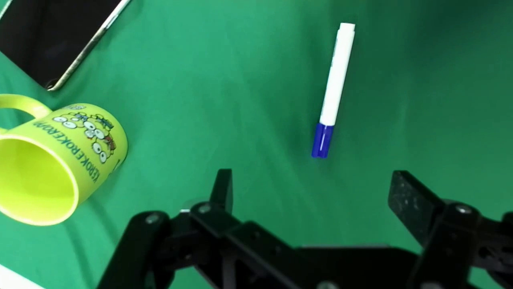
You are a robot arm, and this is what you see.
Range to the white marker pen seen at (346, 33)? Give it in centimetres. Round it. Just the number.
27
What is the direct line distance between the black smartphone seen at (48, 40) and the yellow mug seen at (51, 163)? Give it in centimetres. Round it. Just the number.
12
